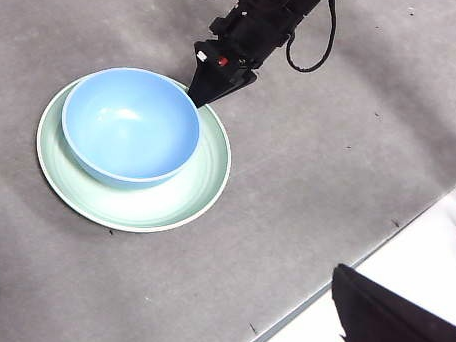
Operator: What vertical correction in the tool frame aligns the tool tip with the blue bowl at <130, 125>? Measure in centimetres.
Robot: 5.8 down
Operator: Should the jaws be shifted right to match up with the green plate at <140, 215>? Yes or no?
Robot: no
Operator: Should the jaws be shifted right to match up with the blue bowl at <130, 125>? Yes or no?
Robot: no
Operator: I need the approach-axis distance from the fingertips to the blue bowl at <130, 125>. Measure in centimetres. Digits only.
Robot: 38.1
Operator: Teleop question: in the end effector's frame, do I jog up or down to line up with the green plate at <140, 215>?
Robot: down
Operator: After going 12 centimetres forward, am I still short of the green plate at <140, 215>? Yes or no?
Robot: yes
